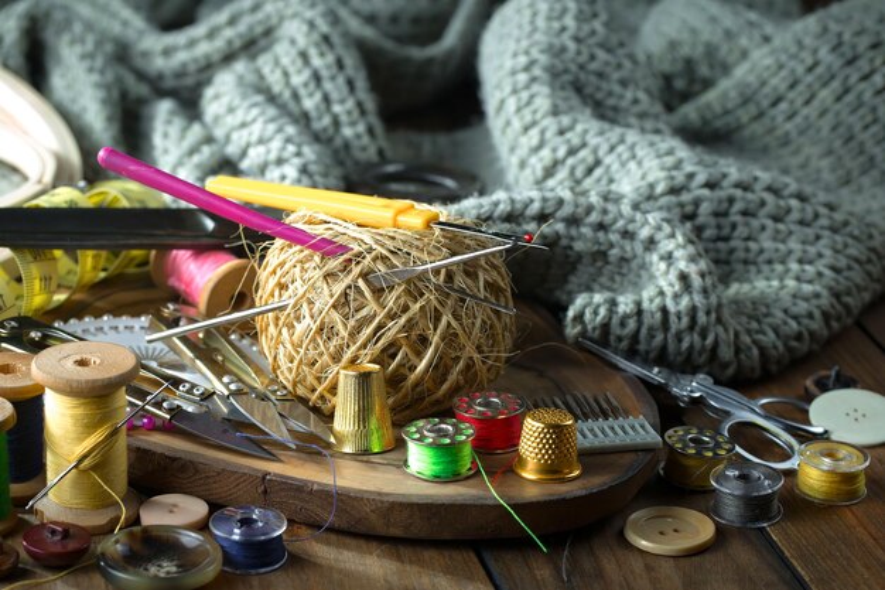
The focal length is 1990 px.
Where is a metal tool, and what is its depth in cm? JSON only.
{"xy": [349, 207], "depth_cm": 68.3}
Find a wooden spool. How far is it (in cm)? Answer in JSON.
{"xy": [86, 384], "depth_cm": 61.6}
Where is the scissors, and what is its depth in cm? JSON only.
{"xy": [723, 403], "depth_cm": 71.9}
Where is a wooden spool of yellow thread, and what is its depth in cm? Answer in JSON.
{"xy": [81, 430], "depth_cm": 62.7}
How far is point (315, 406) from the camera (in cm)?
68.8
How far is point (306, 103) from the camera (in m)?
0.892
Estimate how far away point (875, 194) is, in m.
0.884
